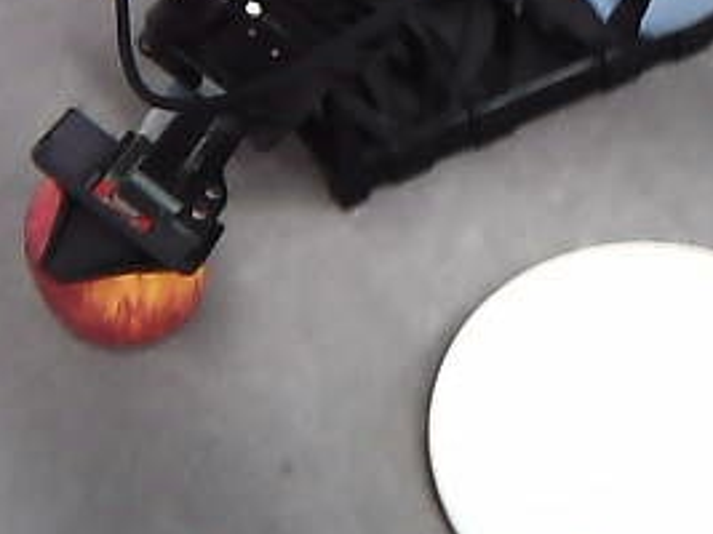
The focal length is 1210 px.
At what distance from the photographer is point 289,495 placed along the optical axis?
0.504 m

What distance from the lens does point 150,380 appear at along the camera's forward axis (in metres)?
0.541

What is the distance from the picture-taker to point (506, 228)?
0.590 metres

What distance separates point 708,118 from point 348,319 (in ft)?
0.749

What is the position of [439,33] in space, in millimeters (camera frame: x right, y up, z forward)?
(43, 121, 638)

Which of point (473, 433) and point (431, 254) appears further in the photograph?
point (431, 254)

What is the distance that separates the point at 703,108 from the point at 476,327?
205 millimetres

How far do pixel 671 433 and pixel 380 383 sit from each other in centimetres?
13.0

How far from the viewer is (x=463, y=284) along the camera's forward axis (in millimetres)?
569

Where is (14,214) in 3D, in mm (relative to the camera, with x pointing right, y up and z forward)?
(-157, 23, 602)

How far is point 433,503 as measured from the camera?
1.637 feet

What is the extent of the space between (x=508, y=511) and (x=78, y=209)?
204 millimetres

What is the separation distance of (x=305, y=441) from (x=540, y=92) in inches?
8.93

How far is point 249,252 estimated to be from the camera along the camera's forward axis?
1.919ft

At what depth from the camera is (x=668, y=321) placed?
0.541m

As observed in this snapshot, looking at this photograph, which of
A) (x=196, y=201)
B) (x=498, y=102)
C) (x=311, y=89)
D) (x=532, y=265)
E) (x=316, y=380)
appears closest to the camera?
(x=311, y=89)

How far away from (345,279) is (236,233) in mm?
58

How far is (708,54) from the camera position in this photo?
661 millimetres

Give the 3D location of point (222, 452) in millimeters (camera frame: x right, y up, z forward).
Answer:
(-55, -78, 518)

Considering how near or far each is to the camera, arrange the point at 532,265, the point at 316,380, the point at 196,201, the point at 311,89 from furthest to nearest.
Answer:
the point at 532,265, the point at 316,380, the point at 196,201, the point at 311,89

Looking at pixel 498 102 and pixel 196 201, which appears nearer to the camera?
pixel 196 201

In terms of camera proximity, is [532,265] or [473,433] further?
[532,265]

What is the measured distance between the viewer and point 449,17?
25.51 inches
